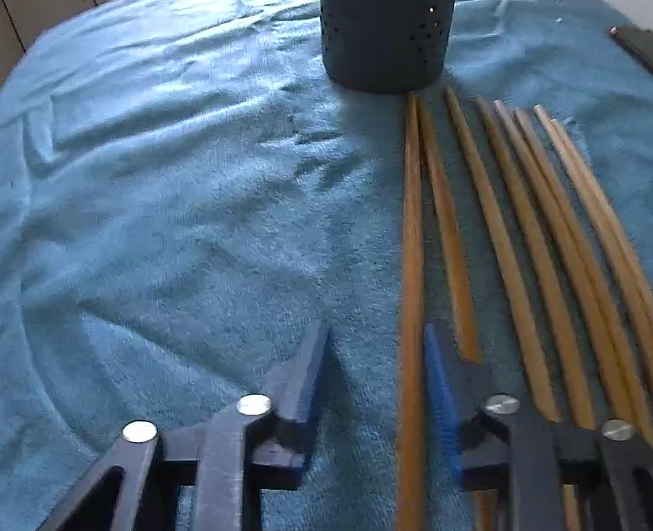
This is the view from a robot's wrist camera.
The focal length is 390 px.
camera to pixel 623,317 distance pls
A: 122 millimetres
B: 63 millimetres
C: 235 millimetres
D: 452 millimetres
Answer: A: 122 millimetres
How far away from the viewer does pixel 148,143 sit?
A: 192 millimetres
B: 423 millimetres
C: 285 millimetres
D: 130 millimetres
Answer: A: 192 millimetres
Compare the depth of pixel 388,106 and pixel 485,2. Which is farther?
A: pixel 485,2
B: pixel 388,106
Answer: A: pixel 485,2
